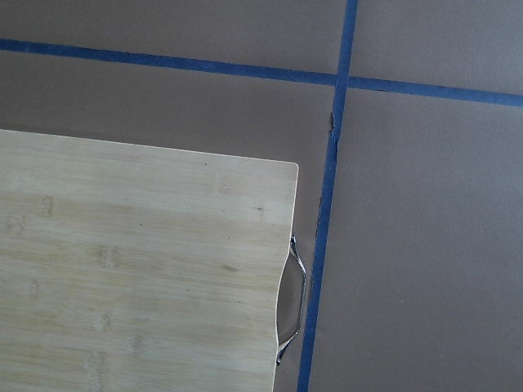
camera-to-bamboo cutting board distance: 33.8 cm
